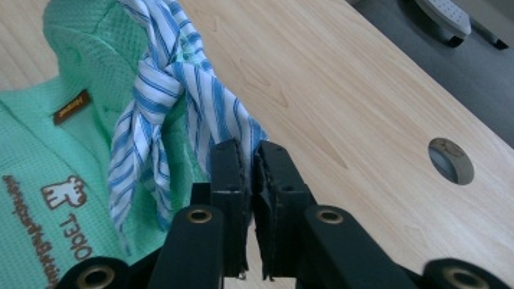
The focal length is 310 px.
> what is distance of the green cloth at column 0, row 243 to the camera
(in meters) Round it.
0.17 m
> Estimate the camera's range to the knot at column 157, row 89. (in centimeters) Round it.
10 cm
